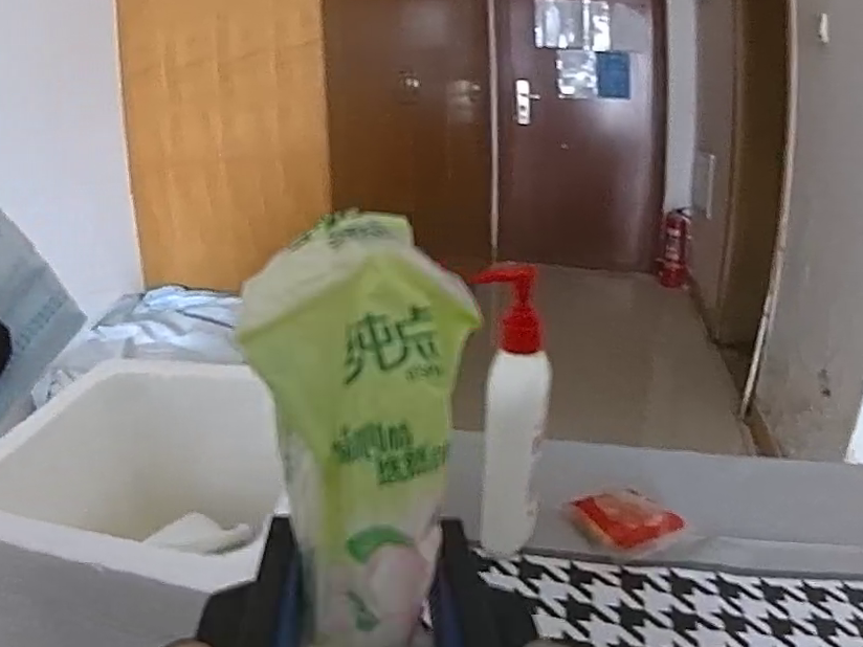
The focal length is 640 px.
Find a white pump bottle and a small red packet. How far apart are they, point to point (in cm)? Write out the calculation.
White pump bottle: at (516, 436), depth ≈ 39.5 cm
Small red packet: at (626, 521), depth ≈ 42.2 cm
Offset across the image ≈ 11.2 cm
Depth offset = 42.2 − 39.5 = 2.7 cm
Distance = √(offset across the image² + depth offset²) = √(11.2² + 2.7²) = 11.5 cm
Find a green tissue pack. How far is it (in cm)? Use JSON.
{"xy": [364, 456], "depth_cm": 9.6}
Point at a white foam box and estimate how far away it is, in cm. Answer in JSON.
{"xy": [113, 467], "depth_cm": 35.5}
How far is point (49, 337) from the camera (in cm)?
18.1
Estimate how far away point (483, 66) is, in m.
3.189
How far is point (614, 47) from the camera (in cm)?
313.9
